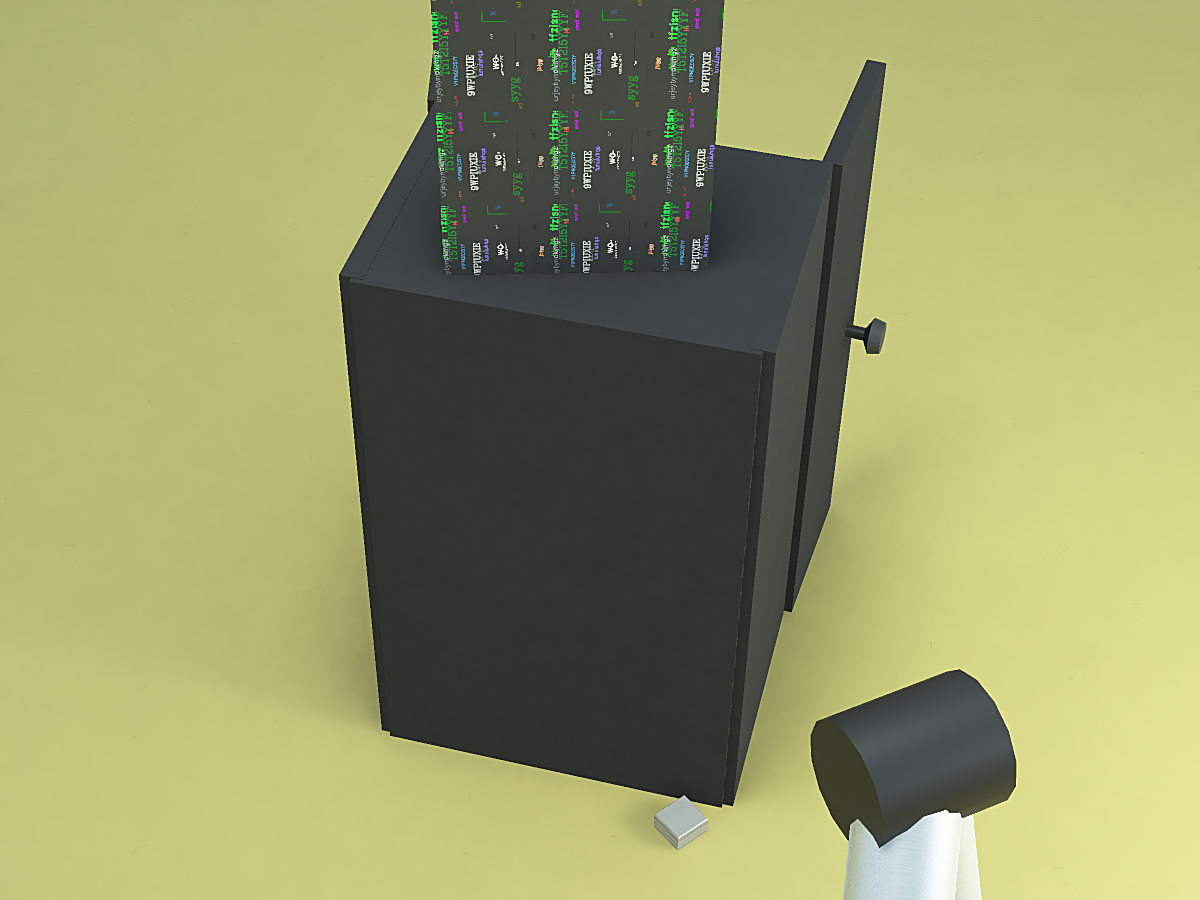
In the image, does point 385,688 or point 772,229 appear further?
point 385,688

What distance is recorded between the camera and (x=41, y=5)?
2300 mm

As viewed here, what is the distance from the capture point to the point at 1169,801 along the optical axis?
1544 millimetres

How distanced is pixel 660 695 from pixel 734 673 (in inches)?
2.42

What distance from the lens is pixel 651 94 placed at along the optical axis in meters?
1.192

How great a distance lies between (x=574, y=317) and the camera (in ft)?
4.103

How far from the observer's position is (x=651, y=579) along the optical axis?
1385mm

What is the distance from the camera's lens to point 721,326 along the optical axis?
4.090 ft

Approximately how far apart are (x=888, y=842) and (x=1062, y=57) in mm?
1388

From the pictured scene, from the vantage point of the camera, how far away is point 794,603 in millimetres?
1674

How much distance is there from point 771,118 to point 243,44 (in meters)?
0.574

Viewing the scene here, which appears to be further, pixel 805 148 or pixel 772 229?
pixel 805 148

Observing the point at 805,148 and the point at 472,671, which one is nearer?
the point at 472,671

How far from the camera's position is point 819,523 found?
171.0cm

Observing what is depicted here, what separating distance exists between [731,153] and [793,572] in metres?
0.399

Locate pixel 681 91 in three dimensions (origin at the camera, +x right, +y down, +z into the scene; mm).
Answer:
(46, -204, 1191)

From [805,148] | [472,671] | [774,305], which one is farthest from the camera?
[805,148]

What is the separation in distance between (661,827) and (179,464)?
1.812 feet

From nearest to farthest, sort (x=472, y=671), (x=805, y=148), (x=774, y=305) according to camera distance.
(x=774, y=305), (x=472, y=671), (x=805, y=148)

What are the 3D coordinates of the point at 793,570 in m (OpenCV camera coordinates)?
(0.151, 0.094, 1.636)

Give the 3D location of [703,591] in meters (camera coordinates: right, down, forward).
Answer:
(0.068, 0.093, 1.380)

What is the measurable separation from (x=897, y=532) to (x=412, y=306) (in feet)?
1.999

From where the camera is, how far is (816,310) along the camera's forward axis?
1448mm
